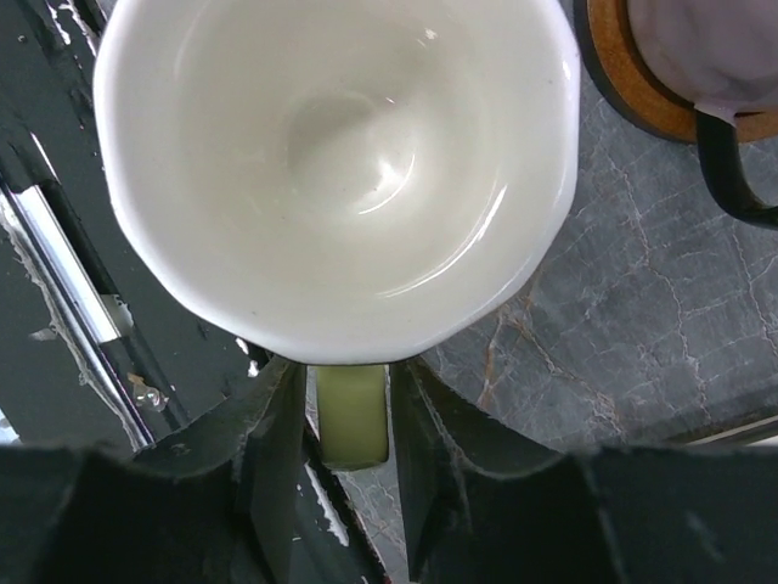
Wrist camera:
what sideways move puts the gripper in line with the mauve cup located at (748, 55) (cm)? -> right by 10.2 cm
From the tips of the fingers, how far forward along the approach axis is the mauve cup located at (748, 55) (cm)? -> 5.0 cm
